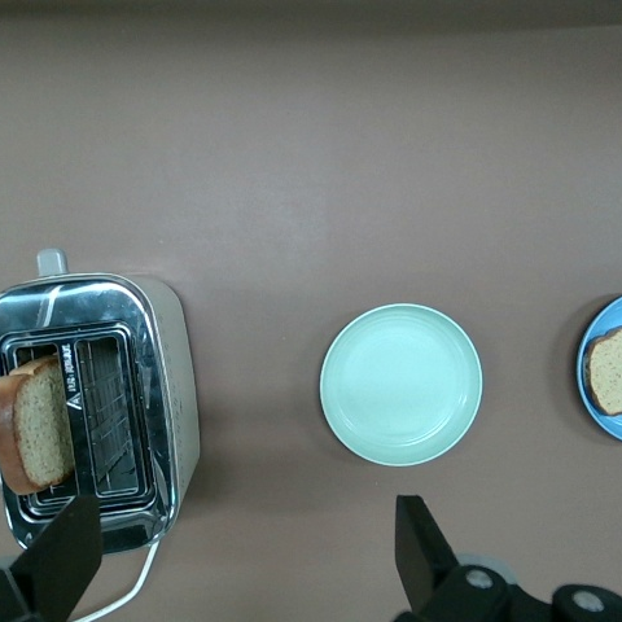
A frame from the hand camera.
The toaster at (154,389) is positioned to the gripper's left.
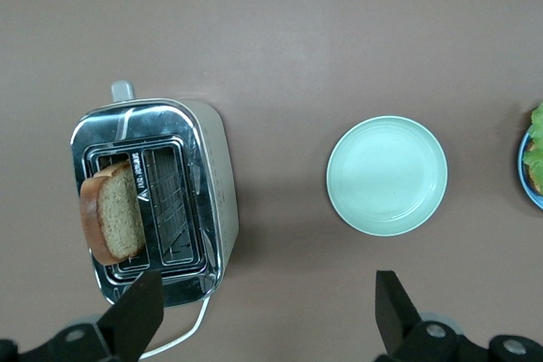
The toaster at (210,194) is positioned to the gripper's left.
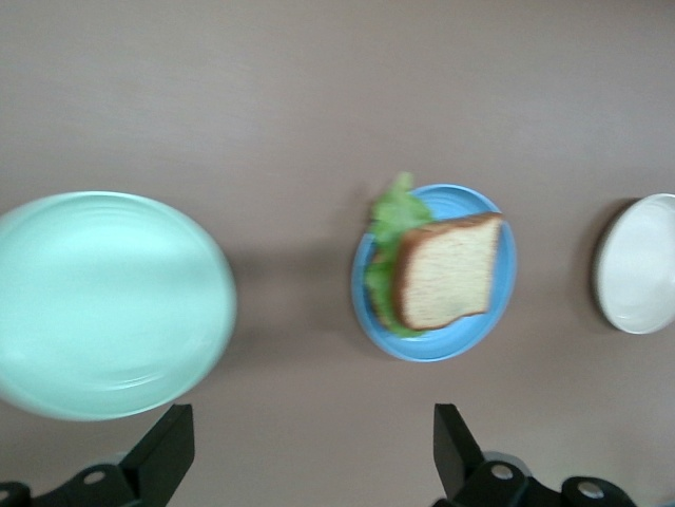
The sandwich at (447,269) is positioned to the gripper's right.
